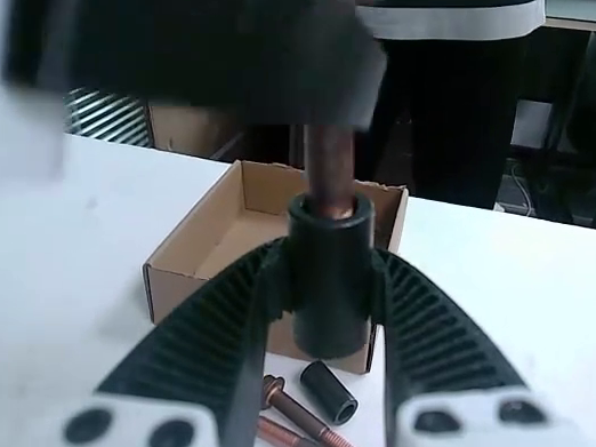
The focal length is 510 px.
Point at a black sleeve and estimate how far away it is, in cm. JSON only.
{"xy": [331, 278], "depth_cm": 12.1}
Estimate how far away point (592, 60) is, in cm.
157.7
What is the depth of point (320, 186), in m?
0.117
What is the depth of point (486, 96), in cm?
87.4
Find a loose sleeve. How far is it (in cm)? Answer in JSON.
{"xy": [329, 392], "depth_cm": 29.3}
